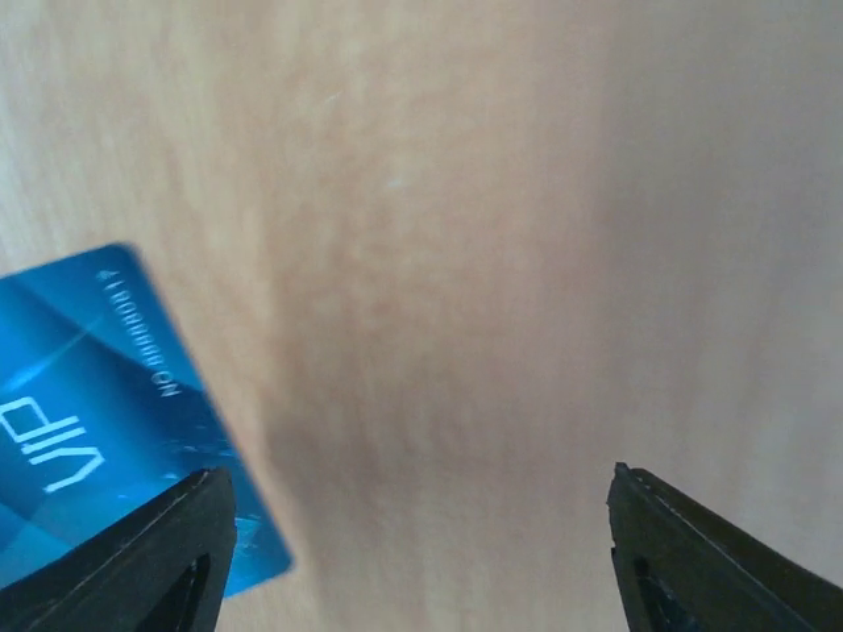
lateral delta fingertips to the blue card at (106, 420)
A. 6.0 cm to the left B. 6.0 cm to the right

A.

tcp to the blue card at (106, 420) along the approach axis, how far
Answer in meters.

0.007 m

